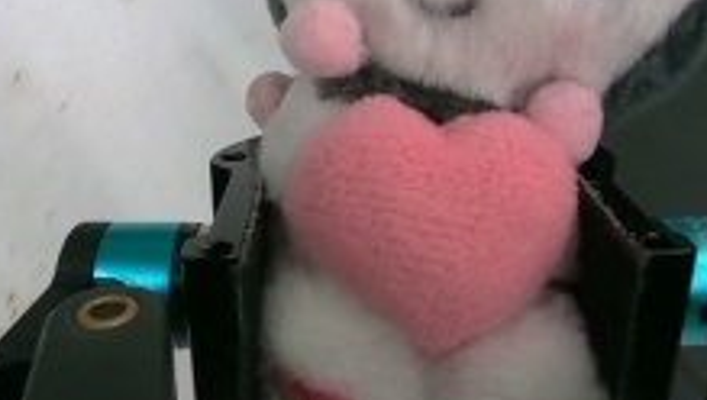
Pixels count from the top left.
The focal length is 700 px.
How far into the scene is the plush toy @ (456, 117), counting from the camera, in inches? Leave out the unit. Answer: 3.2
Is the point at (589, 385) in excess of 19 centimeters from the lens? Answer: no
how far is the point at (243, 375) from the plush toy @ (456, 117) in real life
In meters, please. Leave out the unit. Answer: 0.038
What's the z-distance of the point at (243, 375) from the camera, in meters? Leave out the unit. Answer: 0.078
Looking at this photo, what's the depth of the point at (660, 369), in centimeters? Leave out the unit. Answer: 7.8
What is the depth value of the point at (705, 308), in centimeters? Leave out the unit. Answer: 7.8
